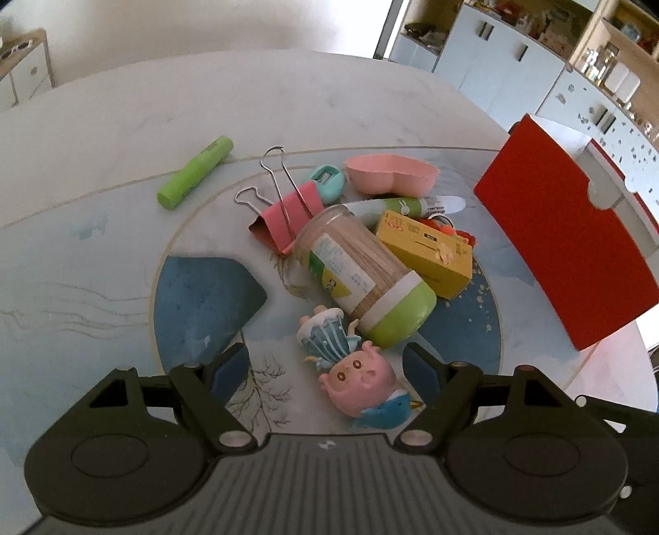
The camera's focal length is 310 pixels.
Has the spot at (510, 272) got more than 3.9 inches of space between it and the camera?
Yes.
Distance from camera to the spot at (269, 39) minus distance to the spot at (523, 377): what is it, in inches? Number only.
31.2
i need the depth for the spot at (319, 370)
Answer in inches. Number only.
6.6
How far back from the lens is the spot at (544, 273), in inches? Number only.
9.4
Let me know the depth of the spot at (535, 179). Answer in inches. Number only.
8.8
